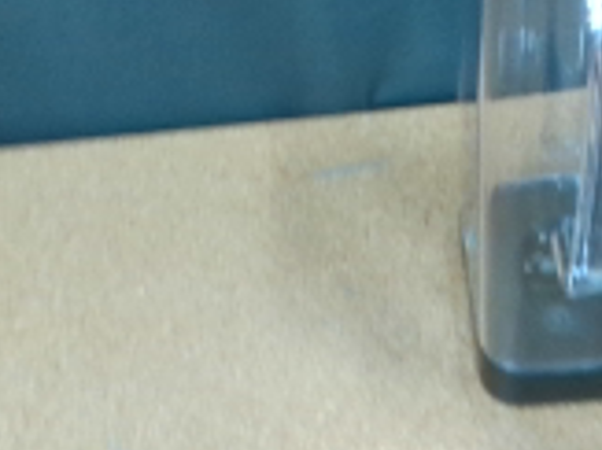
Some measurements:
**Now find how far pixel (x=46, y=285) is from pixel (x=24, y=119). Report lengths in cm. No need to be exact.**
I'd say 12 centimeters.

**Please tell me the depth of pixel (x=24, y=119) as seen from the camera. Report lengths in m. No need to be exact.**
About 0.68 meters.

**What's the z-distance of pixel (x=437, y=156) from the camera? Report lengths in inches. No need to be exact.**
Somewhere near 25 inches.

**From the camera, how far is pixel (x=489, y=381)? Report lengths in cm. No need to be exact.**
About 53 centimeters.

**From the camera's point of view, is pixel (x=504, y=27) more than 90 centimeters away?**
No.

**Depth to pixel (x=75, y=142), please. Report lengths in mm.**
684 millimeters or so.

